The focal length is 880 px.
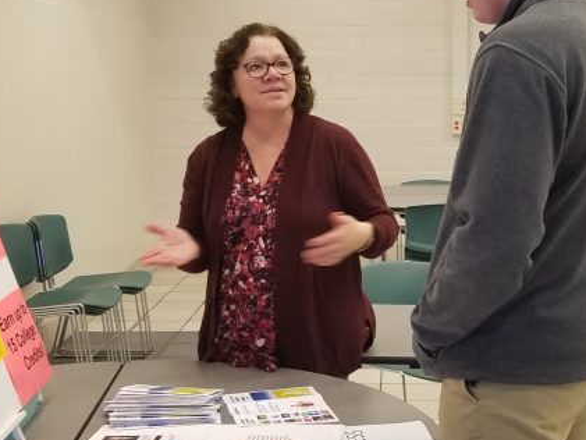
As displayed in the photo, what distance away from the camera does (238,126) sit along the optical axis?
235 cm

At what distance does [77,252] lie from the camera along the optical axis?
620 centimetres

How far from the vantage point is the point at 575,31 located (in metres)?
1.36

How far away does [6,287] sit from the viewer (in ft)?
6.16

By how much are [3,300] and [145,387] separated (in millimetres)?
354

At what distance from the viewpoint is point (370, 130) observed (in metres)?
8.11

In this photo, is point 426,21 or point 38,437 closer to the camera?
point 38,437

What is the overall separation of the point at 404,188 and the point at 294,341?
4.97 metres

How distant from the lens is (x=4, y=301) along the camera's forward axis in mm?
1850

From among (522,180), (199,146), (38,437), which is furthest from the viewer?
(199,146)

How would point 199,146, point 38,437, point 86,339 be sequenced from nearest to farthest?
point 38,437
point 199,146
point 86,339

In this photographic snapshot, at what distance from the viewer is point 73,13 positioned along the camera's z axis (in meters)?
6.34

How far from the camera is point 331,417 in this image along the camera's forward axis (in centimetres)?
180

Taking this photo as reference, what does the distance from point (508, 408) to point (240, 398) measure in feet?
2.24

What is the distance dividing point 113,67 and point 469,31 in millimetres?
3085

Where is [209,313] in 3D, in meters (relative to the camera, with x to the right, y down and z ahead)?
(-0.20, 0.24, 2.28)

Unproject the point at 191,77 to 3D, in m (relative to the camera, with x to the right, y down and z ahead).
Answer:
(-0.90, -1.29, 8.22)

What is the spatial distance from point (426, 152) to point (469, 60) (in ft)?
3.03

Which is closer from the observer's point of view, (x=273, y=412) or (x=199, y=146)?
(x=273, y=412)

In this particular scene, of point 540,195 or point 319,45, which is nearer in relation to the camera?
point 540,195

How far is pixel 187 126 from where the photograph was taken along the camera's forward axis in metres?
8.29

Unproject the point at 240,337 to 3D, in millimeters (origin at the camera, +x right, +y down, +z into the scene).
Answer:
(-126, 291, 2228)

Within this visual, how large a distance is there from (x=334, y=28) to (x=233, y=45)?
586 cm
